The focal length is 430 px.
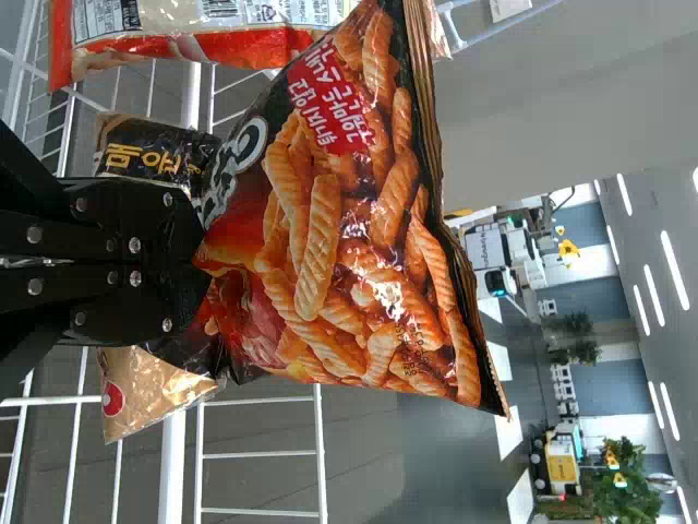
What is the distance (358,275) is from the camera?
0.143m

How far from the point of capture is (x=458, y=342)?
141 mm

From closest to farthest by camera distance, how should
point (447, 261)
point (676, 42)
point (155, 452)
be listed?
point (447, 261) < point (155, 452) < point (676, 42)

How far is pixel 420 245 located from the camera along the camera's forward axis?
142 mm

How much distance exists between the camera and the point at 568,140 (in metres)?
1.506

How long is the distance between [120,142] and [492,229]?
13.406ft

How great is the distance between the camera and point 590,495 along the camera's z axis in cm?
631.1

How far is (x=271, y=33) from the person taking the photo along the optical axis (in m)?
0.231

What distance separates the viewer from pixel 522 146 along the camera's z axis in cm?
153.9

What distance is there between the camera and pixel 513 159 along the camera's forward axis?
1.619 meters

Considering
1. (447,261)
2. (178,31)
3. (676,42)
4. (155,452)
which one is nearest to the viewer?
(447,261)

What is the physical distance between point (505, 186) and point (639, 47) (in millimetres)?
738

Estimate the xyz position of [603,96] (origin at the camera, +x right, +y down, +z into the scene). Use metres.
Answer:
(0.756, -0.494, 1.290)

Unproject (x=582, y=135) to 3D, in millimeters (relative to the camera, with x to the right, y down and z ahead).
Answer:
(799, -432, 1488)

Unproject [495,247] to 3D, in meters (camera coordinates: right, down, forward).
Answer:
(1.321, -0.114, 4.004)

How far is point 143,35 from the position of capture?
0.215 meters

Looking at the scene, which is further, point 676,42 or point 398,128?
point 676,42

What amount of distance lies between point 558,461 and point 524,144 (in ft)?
21.346

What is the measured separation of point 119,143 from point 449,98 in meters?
1.344

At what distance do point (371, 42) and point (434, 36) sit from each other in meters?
0.122

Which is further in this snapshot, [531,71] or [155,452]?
[531,71]

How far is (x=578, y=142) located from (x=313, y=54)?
163.4 cm

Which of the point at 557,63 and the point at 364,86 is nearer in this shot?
the point at 364,86
